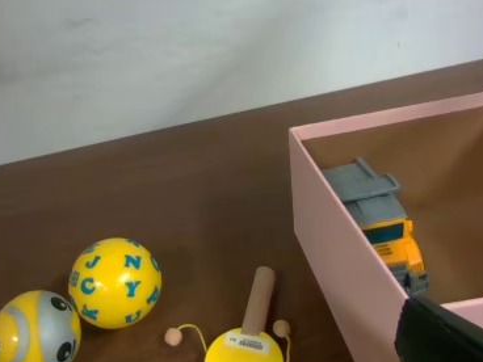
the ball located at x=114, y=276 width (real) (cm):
6
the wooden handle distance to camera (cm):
31
